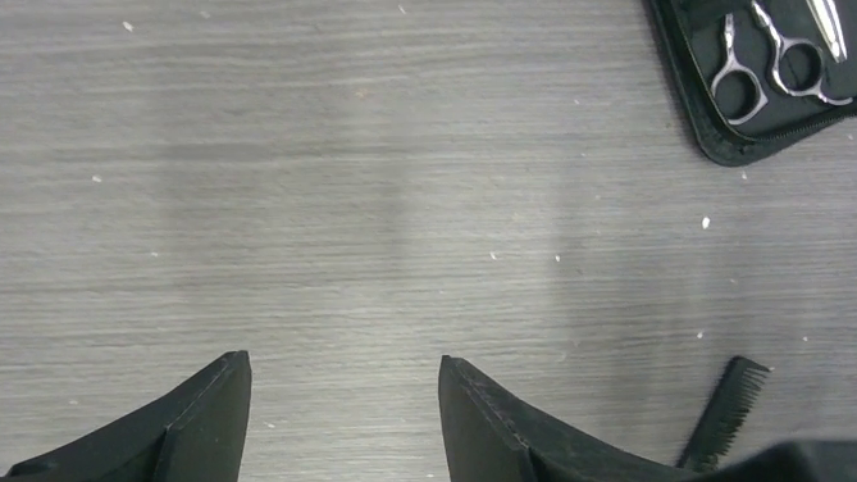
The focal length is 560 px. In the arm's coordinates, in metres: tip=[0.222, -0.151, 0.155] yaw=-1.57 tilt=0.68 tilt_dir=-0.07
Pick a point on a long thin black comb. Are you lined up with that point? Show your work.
Long thin black comb: at (734, 396)
Going straight down, the gripper lands at: (329, 280)
Error right in the picture ~ 0.231 m
Error up in the picture ~ -0.069 m
Picture right, in the arm's axes = (cos(yaw), sin(yaw)) = (cos(-1.57), sin(-1.57)) = (0.001, -1.000)
Picture up, in the arm's axes = (-sin(yaw), cos(yaw)) = (1.000, 0.001)
Move = error right * picture right + error up * picture up = 0.231 * (0.001, -1.000) + (-0.069) * (1.000, 0.001) = (-0.069, -0.231) m
New position = tip + move = (0.222, -0.151) + (-0.069, -0.231) = (0.153, -0.382) m
Length of the move = sqrt((-0.069)**2 + (-0.231)**2) = 0.241 m
Lined up (within 0.02 m)? 0.241 >= 0.02, so no
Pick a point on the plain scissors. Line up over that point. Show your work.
Plain scissors: at (784, 44)
Going straight down, the gripper lands at: (329, 280)
Error right in the picture ~ 0.216 m
Error up in the picture ~ 0.115 m
Picture right, in the arm's axes = (cos(yaw), sin(yaw)) = (cos(-1.57), sin(-1.57)) = (0.001, -1.000)
Picture up, in the arm's axes = (-sin(yaw), cos(yaw)) = (1.000, 0.001)
Move = error right * picture right + error up * picture up = 0.216 * (0.001, -1.000) + 0.115 * (1.000, 0.001) = (0.115, -0.216) m
New position = tip + move = (0.222, -0.151) + (0.115, -0.216) = (0.337, -0.367) m
Length of the move = sqrt(0.115**2 + (-0.216)**2) = 0.245 m
Lined up already (within 0.02 m)? 0.245 >= 0.02, so no
